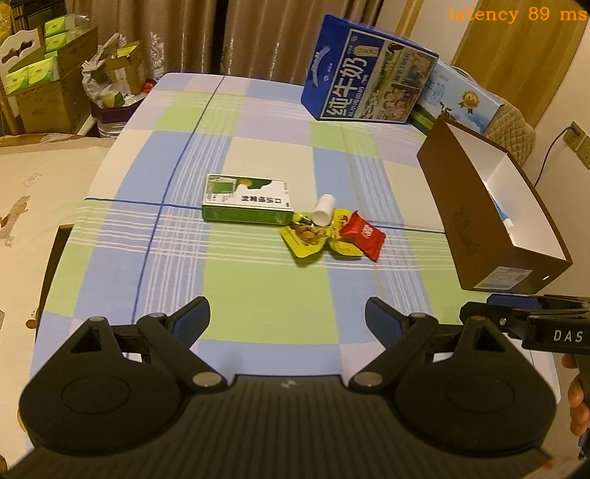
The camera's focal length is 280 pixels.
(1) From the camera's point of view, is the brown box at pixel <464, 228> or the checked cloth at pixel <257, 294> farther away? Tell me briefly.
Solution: The more distant is the brown box.
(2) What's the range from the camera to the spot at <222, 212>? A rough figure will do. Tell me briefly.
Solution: About 334 millimetres from the camera.
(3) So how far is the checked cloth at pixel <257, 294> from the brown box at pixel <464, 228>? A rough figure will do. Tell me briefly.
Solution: Estimated: 338 millimetres.
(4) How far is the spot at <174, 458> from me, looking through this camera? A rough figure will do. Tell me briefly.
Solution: I'd say 34 millimetres.
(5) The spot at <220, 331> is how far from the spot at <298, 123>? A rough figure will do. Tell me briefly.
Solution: Looks like 429 millimetres.
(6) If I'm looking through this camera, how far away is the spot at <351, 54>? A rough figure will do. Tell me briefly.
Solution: Its depth is about 436 millimetres.
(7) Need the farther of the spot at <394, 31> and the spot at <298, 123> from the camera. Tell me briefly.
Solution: The farther one is the spot at <394, 31>.
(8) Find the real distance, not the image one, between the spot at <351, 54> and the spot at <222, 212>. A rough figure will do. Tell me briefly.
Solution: approx 388 millimetres
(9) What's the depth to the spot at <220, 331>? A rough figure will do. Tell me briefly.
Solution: Looks like 264 millimetres.
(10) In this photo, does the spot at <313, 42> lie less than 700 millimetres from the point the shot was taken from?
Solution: No
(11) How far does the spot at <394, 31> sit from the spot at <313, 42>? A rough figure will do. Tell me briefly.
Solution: approx 541 millimetres
